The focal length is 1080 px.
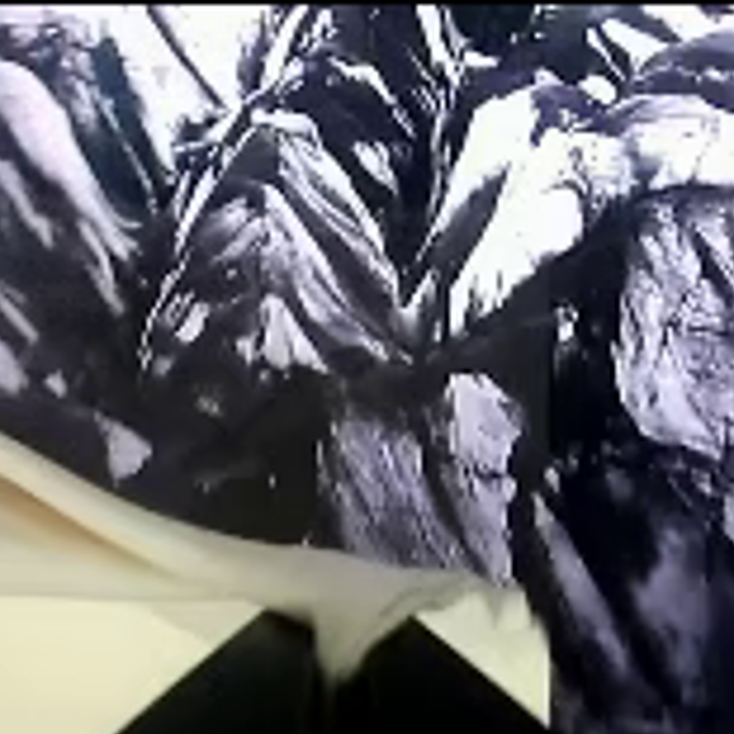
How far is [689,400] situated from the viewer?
35.5 centimetres

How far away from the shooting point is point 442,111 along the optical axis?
14.08 inches

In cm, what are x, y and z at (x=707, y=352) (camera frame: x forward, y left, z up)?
(35.2, -10.8, 0.4)

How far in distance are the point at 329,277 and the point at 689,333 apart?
118 millimetres

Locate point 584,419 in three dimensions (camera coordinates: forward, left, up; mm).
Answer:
(362, -72, -17)

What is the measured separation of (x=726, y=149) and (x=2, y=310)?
25.0 centimetres

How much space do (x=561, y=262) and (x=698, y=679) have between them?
0.149 m

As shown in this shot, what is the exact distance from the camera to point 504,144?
35.5 centimetres

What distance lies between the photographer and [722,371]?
352mm

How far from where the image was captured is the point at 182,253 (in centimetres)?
37.8

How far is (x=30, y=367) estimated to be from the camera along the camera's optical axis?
15.48 inches

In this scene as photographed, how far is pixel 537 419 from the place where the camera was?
1.197 feet

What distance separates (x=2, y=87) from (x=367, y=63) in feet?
0.419

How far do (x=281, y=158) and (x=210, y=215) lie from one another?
0.031 m

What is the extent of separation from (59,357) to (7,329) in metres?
0.022

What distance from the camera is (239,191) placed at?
1.222 ft

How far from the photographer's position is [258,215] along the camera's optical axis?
1.222ft

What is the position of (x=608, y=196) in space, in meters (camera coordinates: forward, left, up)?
(0.352, -0.075, 0.053)
